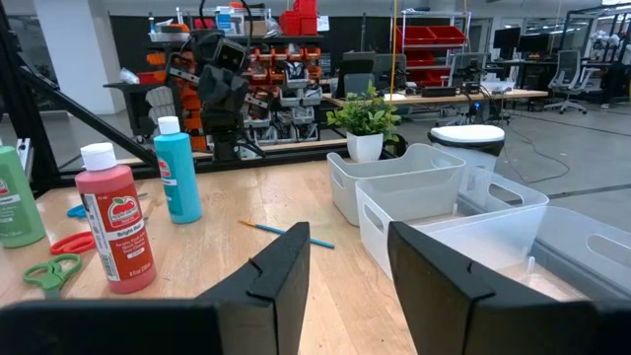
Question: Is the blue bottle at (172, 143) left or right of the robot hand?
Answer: left

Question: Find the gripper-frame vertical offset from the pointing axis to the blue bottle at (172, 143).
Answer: down 5.2 cm

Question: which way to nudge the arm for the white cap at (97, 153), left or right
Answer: left

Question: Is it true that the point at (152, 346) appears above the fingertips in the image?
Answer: no

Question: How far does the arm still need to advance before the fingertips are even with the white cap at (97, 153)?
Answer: 20.0 cm

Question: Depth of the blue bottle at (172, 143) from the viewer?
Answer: 45.2 cm

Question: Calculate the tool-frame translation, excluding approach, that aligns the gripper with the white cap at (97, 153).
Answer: left 22.4 cm / down 2.6 cm

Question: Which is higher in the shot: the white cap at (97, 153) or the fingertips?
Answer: the white cap at (97, 153)

